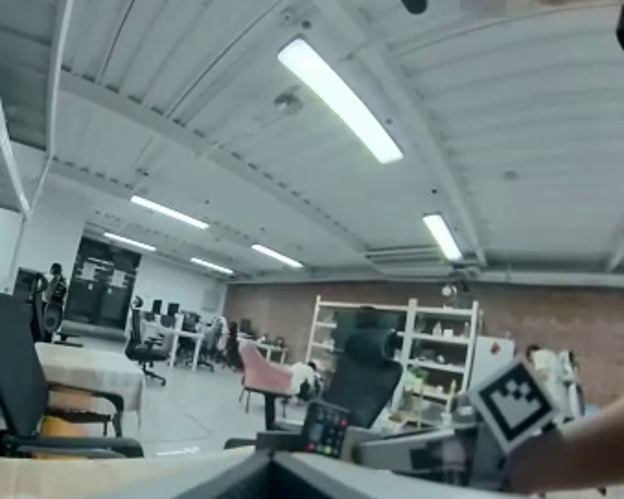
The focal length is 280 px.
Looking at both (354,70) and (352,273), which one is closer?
(354,70)

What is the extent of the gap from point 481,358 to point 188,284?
5.046 m

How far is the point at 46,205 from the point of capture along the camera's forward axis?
3295 mm

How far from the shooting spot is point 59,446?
382mm

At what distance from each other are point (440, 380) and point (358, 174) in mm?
3215

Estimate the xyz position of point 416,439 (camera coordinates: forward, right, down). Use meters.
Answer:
(0.211, 0.102, 0.165)

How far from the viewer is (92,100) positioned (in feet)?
6.474

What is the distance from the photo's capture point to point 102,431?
4.075ft

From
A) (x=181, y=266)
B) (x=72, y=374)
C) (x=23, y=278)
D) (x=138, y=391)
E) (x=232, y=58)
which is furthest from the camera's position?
(x=181, y=266)

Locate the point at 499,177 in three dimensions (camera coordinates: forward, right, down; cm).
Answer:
(268.9, 190.0, -79.0)

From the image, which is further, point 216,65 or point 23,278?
point 23,278

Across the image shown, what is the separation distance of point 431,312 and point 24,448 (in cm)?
480.8

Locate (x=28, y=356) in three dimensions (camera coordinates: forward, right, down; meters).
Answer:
(0.585, -0.935, 0.305)

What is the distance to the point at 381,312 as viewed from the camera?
4770mm

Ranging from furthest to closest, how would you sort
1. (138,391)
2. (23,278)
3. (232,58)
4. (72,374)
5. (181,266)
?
(181,266)
(23,278)
(232,58)
(138,391)
(72,374)

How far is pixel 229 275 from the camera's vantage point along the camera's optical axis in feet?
17.114

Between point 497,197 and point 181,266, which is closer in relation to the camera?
point 497,197

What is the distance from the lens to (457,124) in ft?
7.310

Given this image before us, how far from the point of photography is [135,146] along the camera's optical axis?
291.4 cm

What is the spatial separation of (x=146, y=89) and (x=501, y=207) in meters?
3.881

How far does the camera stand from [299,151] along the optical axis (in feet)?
9.767

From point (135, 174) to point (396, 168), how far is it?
3.367 metres

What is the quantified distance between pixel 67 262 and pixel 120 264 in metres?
0.885
